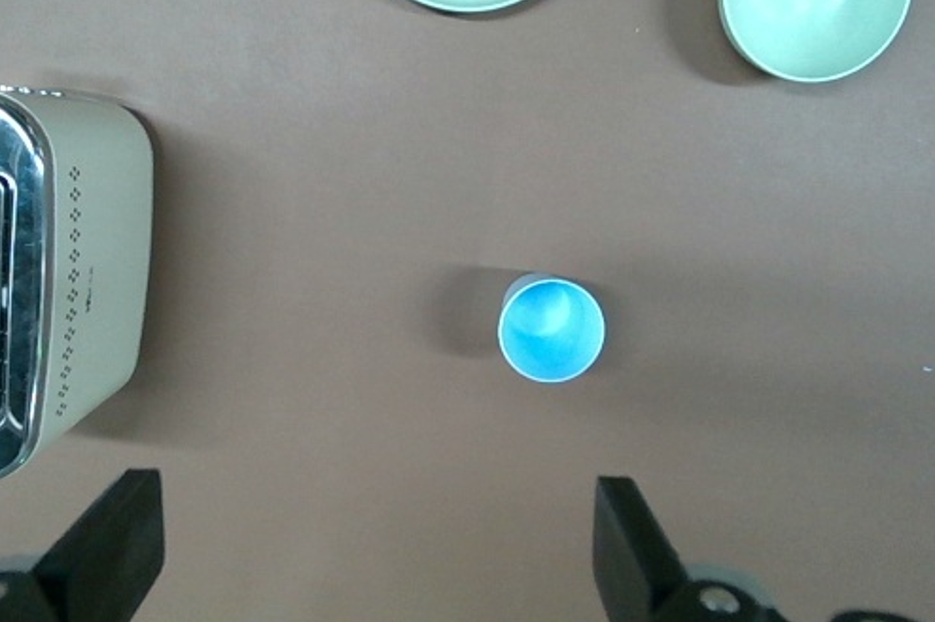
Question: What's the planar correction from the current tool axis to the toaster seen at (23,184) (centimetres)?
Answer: Left: 23.0 cm; up: 7.1 cm.

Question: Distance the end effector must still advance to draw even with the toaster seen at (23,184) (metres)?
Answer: 0.277 m.

